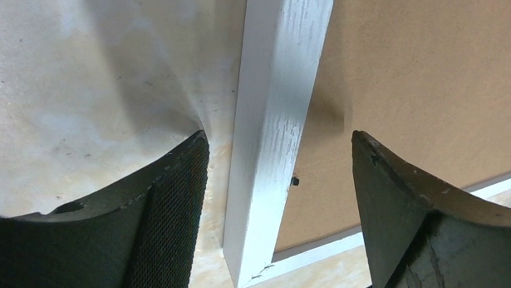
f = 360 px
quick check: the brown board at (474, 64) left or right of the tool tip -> Right
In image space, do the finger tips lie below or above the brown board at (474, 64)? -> Below
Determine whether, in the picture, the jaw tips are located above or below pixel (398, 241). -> Above
